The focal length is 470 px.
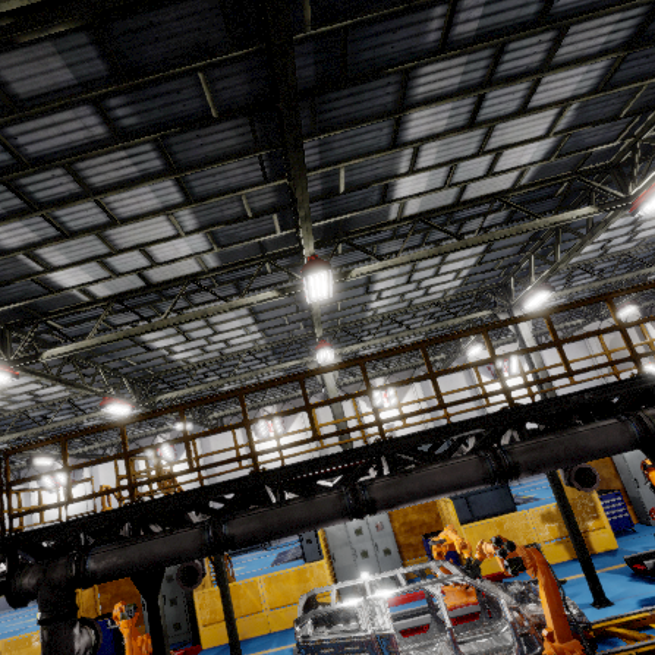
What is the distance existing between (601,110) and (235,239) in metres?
7.67

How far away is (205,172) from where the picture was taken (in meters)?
7.90

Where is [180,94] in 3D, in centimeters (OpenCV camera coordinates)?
(-200, -315, 627)

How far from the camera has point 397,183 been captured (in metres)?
10.0

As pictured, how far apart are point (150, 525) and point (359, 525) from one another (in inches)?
358

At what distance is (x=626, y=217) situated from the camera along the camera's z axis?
15963mm

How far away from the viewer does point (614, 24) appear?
753cm

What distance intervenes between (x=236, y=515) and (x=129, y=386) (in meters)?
14.4

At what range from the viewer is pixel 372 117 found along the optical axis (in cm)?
781

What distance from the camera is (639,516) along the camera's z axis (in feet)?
50.7

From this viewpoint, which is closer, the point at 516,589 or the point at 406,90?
the point at 406,90

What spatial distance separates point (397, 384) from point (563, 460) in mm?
2427

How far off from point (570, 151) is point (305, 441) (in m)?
8.73

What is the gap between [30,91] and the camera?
5542mm

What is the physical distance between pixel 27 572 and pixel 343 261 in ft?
32.2

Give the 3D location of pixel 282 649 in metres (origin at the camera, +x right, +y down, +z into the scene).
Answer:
(-1.17, 8.10, 11.53)

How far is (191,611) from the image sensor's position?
13513mm

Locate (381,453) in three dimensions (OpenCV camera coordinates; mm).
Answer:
(794, 1911, 7145)

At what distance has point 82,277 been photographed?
9.94 m

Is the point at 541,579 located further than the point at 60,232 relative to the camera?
No

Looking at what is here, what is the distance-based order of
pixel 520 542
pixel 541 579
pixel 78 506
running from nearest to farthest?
pixel 541 579 → pixel 520 542 → pixel 78 506

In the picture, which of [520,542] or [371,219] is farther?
[520,542]

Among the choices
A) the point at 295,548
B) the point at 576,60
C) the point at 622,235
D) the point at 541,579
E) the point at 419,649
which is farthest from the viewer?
the point at 295,548
